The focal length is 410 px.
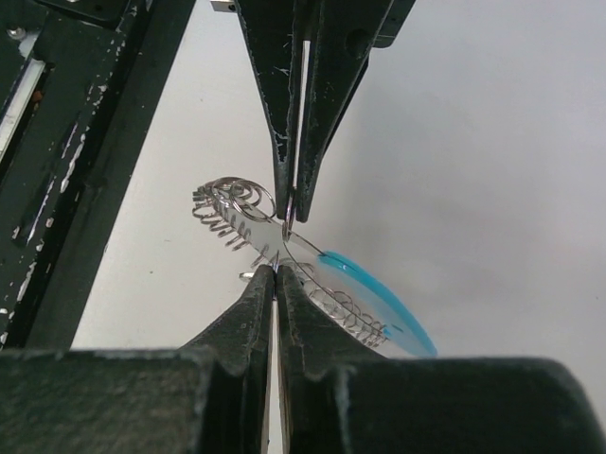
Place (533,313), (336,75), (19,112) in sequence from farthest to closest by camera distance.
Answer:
(533,313)
(19,112)
(336,75)

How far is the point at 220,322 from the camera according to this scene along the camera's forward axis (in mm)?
93

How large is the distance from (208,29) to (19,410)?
1.208 ft

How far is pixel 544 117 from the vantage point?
1.335ft

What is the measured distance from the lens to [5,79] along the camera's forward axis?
0.290 m

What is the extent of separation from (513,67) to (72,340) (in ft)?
1.506

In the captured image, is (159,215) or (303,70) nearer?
(303,70)

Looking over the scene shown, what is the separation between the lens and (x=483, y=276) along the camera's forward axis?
13.84 inches

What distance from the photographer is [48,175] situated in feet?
0.932

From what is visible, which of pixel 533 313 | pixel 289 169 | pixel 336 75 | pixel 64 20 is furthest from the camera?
pixel 533 313

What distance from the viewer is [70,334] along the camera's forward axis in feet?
0.896

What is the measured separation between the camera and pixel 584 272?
37.7cm

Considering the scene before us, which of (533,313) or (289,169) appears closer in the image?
(289,169)

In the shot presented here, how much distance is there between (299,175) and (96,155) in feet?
0.712

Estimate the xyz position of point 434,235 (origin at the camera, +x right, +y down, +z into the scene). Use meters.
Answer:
(0.110, 0.007, 0.349)

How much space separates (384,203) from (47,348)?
0.276 m

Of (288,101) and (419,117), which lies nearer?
(288,101)

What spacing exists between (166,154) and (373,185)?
6.70 inches

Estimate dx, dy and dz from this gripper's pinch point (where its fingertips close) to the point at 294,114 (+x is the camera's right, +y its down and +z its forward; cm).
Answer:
(0.8, -5.6, -0.9)

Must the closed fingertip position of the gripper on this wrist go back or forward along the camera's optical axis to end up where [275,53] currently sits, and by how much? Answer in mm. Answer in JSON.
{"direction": "back", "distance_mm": 24}

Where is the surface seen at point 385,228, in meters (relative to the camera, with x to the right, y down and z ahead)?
(0.067, 0.001, 0.340)

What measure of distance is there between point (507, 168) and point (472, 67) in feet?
0.344

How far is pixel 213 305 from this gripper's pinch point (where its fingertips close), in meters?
0.159

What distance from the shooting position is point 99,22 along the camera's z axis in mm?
316

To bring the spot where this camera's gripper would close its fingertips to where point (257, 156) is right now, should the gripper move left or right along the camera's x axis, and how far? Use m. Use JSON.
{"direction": "left", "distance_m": 0.027}

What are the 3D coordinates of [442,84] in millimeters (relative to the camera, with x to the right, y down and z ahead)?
(130, -133, 387)

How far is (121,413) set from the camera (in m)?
0.030
